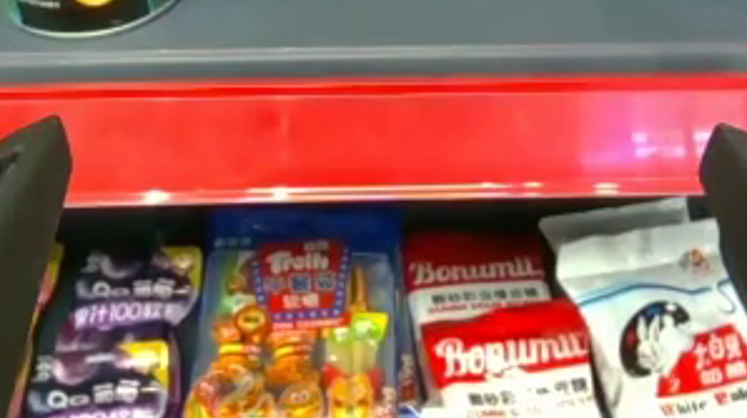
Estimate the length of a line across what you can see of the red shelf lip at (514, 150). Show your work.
Real span ≈ 3.9 cm
Edges: (513, 79), (515, 196)
Apparent span = √((515 - 513)² + (196 - 79)²) = 117 px
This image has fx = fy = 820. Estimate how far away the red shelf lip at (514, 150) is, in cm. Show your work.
Distance = focal length · real span / apparent span = 820 · 3.9 / 117 = 27.3 cm
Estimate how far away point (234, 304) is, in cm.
64.9
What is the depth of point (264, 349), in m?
0.63
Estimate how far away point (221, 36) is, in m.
0.27
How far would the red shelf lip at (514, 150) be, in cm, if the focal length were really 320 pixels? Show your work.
Distance = focal length · real span / apparent span = 320 · 3.9 / 117 = 10.7 cm
